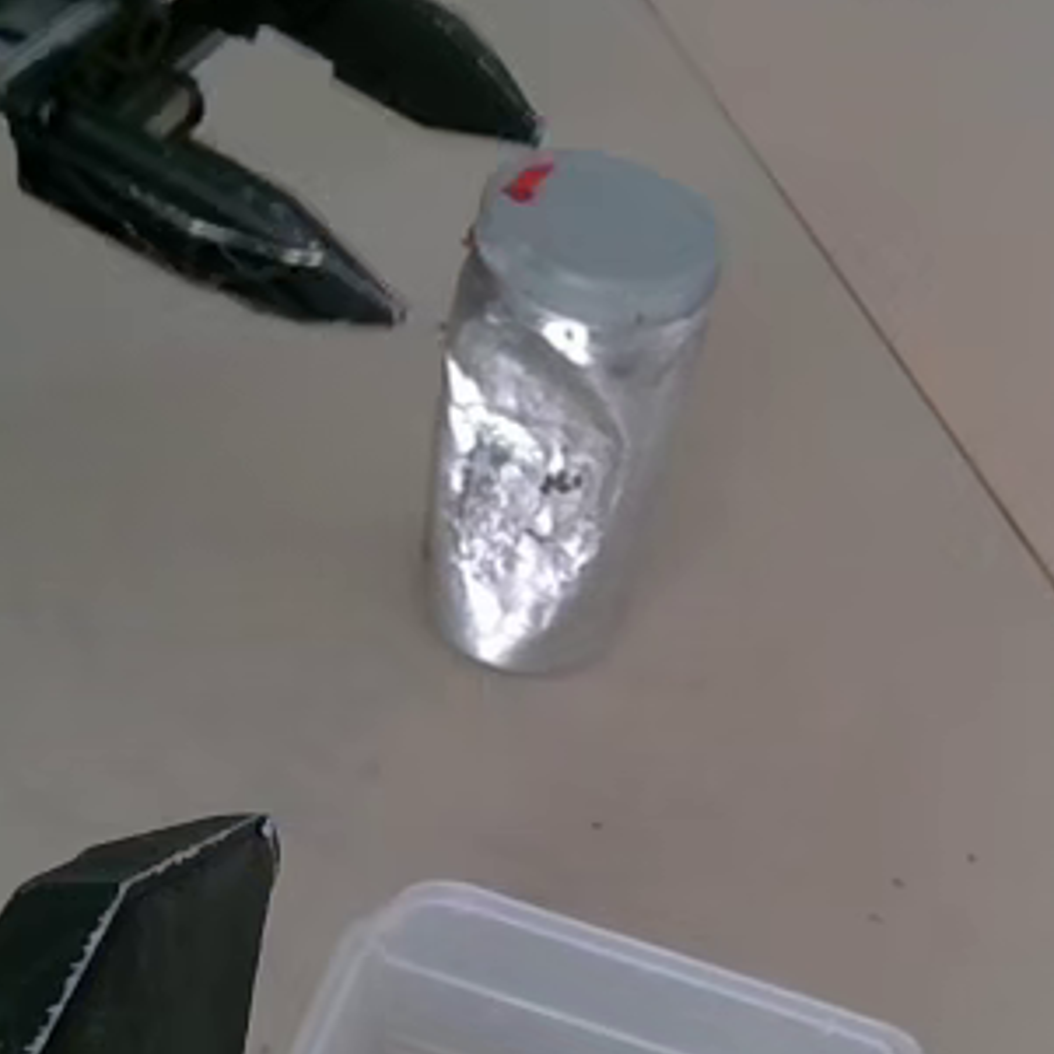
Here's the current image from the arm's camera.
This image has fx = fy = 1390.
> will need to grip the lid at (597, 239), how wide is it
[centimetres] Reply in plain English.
To grasp the lid at (597, 239), the gripper must open about 4.8 cm.
